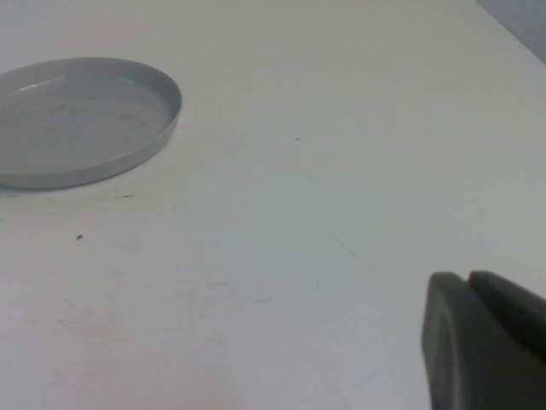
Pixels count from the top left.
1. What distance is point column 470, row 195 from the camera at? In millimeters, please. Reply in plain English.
388 millimetres from the camera.
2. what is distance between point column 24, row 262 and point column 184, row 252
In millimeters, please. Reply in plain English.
The distance is about 98 millimetres.
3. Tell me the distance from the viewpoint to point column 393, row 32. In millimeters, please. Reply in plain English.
The depth is 605 millimetres.
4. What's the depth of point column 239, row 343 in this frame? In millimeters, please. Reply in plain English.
Looks like 286 millimetres.
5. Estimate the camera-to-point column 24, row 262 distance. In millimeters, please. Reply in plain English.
Its depth is about 325 millimetres.
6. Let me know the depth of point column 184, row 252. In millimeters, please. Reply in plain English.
Somewhere near 336 millimetres.
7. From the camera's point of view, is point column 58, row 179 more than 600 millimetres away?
no
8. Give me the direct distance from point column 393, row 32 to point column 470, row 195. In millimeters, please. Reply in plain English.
roughly 293 millimetres
